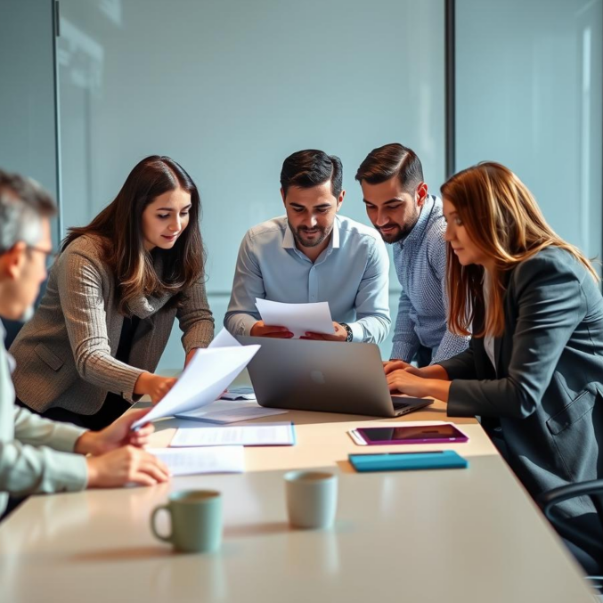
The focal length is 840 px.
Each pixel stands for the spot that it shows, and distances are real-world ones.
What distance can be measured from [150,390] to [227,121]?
8.52 ft

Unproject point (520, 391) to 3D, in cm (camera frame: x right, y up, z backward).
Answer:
(50, -20, -190)

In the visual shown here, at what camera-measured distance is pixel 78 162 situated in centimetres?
451

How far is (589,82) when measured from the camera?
443cm

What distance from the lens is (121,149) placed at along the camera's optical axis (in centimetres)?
450

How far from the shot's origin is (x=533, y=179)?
449 cm

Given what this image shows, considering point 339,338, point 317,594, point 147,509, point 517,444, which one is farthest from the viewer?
point 339,338

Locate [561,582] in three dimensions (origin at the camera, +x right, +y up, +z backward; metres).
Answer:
(0.33, -0.36, -1.08)

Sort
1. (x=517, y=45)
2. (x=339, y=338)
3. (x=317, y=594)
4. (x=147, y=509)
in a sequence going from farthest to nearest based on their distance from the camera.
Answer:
(x=517, y=45) > (x=339, y=338) > (x=147, y=509) > (x=317, y=594)

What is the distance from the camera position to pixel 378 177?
2863mm

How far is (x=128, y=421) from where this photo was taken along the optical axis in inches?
65.2

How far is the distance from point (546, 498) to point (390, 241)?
1.42m

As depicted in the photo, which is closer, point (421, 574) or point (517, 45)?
point (421, 574)

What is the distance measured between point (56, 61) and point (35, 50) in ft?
0.42

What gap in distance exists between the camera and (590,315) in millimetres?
2028

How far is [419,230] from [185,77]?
81.3 inches

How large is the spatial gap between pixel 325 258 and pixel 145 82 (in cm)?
198

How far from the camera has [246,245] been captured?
3.07m

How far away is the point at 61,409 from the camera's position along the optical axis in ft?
8.34

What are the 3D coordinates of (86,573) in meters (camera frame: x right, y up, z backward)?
(-0.29, -0.36, -1.13)

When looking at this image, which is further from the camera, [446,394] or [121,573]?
[446,394]

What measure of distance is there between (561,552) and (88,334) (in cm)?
153

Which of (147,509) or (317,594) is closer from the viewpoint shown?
(317,594)
